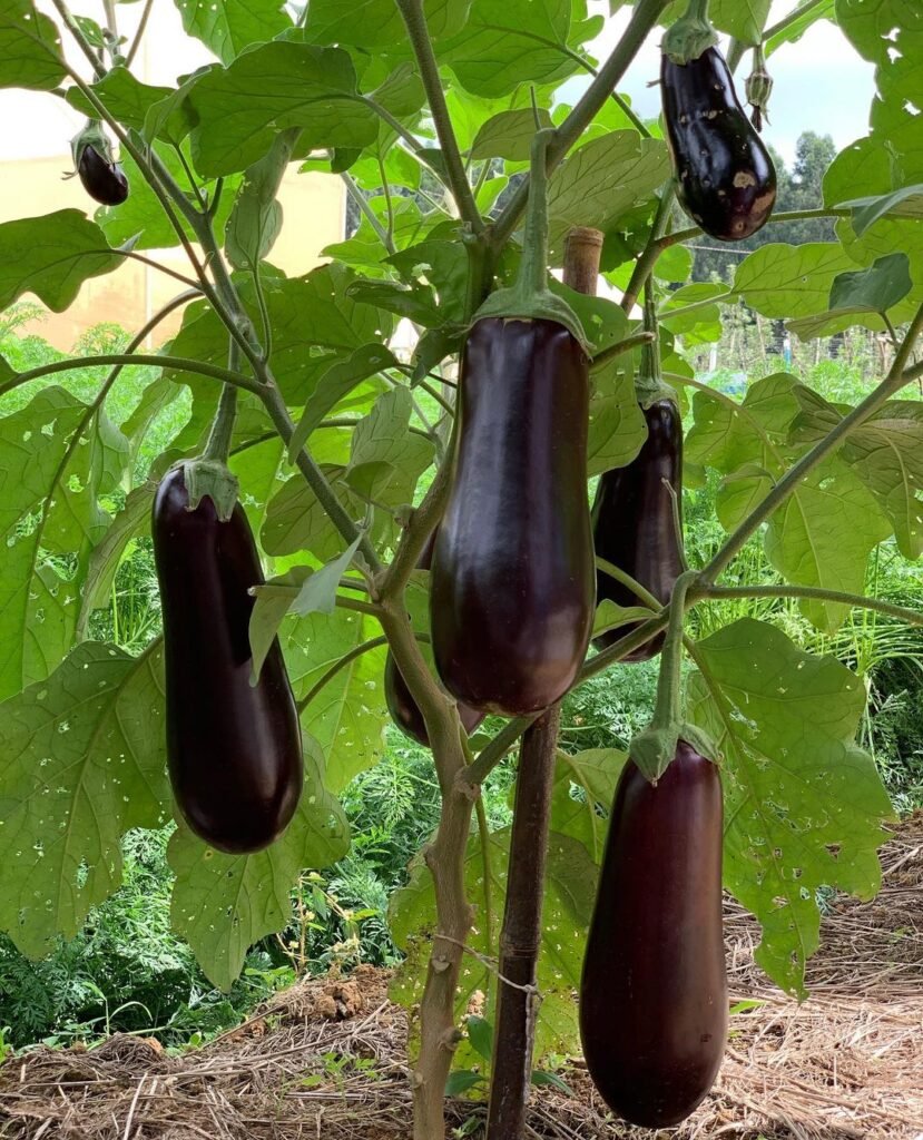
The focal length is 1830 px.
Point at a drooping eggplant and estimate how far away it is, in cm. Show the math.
Location: (517, 495)
Endpoints: (507, 715), (539, 131)
Span in the image = √((539 - 507)² + (715 - 131)²) = 585 px
Physical span ≈ 22.3 cm
Depth = focal length · physical span / span in the image = 1830 · 22.3 / 585 = 69.8 cm
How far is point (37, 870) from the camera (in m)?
1.007
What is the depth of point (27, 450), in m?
1.078
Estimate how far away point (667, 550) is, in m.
0.963
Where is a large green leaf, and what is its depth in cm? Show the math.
Location: (788, 782)
Endpoints: (765, 625), (803, 991)
Span in the image = √((803 - 765)² + (991 - 625)²) = 368 px
Physical span ≈ 20.5 cm
Depth = focal length · physical span / span in the image = 1830 · 20.5 / 368 = 101.9 cm
